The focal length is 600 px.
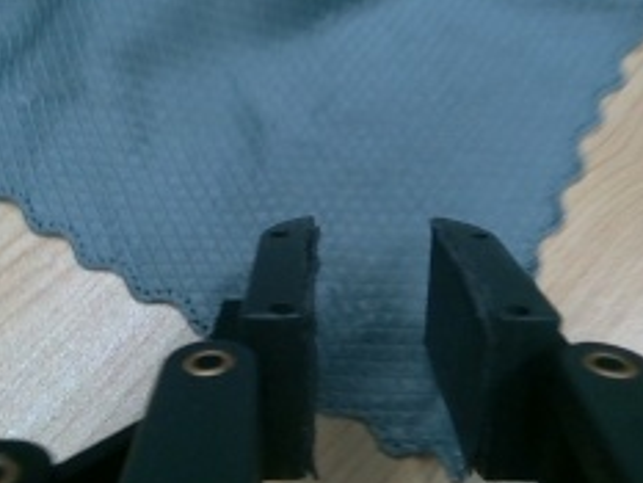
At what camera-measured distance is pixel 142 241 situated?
0.121 meters

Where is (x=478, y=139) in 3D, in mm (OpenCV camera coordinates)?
(34, -22, 132)

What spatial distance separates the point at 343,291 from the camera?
0.379 ft

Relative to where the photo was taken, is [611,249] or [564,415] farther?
[611,249]

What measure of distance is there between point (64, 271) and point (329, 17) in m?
0.084

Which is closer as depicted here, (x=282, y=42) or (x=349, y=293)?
(x=349, y=293)

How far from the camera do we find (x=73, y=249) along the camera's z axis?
12.1 centimetres

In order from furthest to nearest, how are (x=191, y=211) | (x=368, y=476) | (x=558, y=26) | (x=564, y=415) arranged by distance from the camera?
(x=558, y=26)
(x=191, y=211)
(x=368, y=476)
(x=564, y=415)

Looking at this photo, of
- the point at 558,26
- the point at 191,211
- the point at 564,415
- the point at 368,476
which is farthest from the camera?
the point at 558,26

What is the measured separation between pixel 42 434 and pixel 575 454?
0.089m

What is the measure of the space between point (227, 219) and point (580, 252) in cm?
7.2

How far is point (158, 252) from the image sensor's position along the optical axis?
4.74 inches

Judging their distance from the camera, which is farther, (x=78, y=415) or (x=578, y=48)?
(x=578, y=48)

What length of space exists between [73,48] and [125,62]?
1.4 cm

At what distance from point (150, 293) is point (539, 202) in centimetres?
8.2

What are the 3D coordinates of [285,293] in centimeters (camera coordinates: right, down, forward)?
(-0.5, 0.7, 7.8)

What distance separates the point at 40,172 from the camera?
128mm

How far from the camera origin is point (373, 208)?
0.125 m

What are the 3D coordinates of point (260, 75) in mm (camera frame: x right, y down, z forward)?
(-14, -38, 138)

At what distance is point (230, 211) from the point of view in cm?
12.4

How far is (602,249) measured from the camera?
12.2 centimetres

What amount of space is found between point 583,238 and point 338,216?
5.0 centimetres

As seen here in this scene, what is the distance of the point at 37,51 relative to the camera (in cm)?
14.1
